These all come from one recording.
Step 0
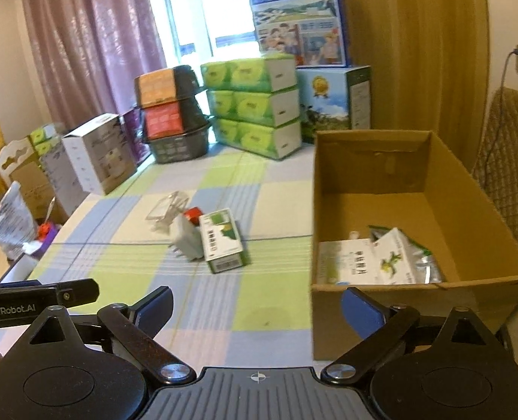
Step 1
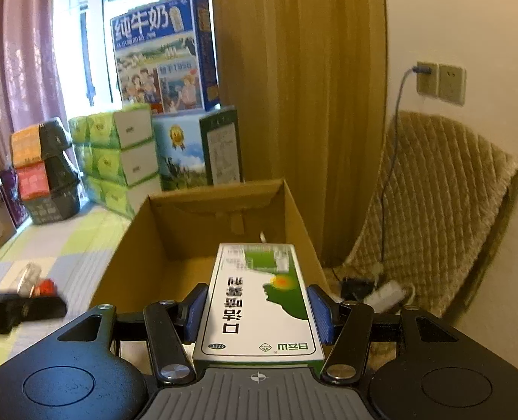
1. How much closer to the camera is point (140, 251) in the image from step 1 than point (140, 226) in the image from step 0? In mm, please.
192
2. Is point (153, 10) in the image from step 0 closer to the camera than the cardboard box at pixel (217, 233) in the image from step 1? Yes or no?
No.
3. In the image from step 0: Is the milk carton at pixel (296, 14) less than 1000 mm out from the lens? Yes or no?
Yes.
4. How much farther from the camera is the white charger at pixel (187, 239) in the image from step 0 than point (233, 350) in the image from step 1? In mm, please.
329
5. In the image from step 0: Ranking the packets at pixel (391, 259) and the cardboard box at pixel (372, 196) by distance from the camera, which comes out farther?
cardboard box
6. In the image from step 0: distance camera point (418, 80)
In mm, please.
680
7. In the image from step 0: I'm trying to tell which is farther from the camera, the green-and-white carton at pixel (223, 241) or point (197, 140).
point (197, 140)
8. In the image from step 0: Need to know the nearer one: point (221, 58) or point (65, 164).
point (221, 58)
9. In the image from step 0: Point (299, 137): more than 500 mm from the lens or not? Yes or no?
Yes.
